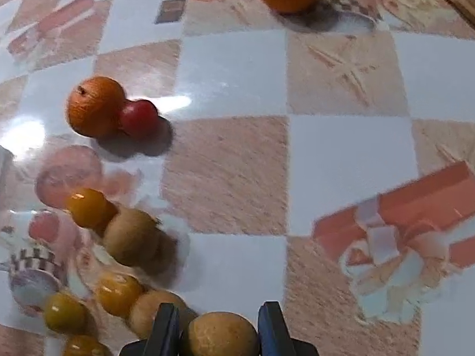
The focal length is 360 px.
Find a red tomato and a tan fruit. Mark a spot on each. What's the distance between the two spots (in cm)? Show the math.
Red tomato: at (140, 118), depth ≈ 17.9 cm
Tan fruit: at (220, 345), depth ≈ 10.3 cm
Difference across the image ≈ 10.1 cm
Depth difference = 17.9 - 10.3 = 7.6 cm
Straight-line distance = sqrt(difference across the image^2 + depth difference^2) = sqrt(10.1^2 + 7.6^2) = 12.6 cm
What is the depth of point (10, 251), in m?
0.202
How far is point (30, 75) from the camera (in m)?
0.237
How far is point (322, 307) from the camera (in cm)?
15.2
